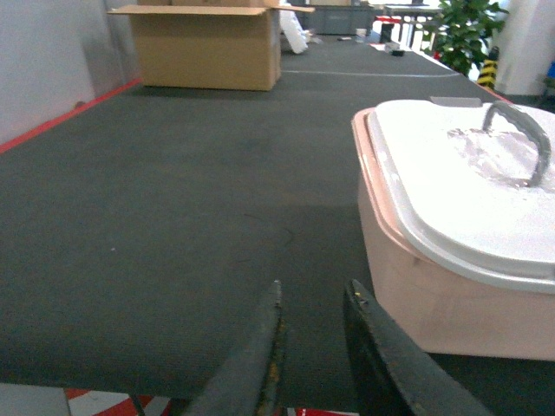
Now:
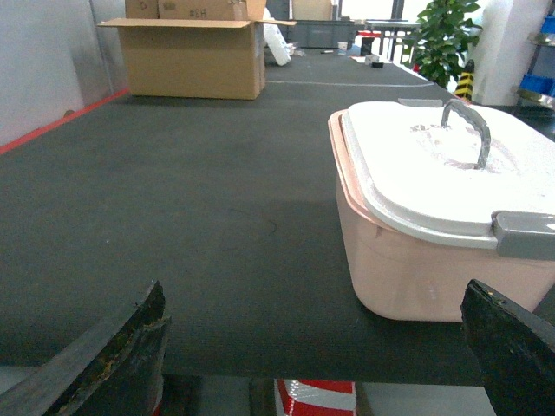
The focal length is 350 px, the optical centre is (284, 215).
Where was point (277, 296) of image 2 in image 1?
[294, 318]
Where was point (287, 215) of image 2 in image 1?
[304, 222]
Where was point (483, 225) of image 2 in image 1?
[546, 265]
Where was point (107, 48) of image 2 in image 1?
[119, 37]
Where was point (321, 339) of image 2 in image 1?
[342, 369]
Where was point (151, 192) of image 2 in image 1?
[160, 193]
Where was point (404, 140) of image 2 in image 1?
[441, 149]
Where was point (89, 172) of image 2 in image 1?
[97, 170]
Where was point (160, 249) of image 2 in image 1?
[169, 259]
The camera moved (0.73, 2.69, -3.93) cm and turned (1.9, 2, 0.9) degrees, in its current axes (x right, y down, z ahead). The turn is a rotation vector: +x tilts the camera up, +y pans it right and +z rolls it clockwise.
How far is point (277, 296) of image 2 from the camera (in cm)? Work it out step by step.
Match in image 1: (294, 318)
Lens distortion: small
With the camera's turn undone = (294, 318) rotated by (-1.9, -2, -0.9) degrees = (284, 331)
Disparity in y = 331 - 296 = 35 px
Pixels from centre = 331 - 215 = 116 px
Depth = (focal length × move down - pixels from centre × move ahead) / disparity = (350 × 2.69 - 116 × (-3.93)) / 35 = (941.5 - (-455.88)) / 35 = 1397.38 / 35 = 39.9 cm
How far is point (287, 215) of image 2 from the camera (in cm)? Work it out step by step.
Match in image 1: (304, 222)
Lens distortion: small
With the camera's turn undone = (304, 222) rotated by (-1.9, -2, -0.9) degrees = (292, 233)
Disparity in y = 233 - 215 = 18 px
Pixels from centre = 233 - 215 = 18 px
Depth = (focal length × move down - pixels from centre × move ahead) / disparity = (350 × 2.69 - 18 × (-3.93)) / 18 = (941.5 - (-70.74)) / 18 = 1012.24 / 18 = 56.2 cm
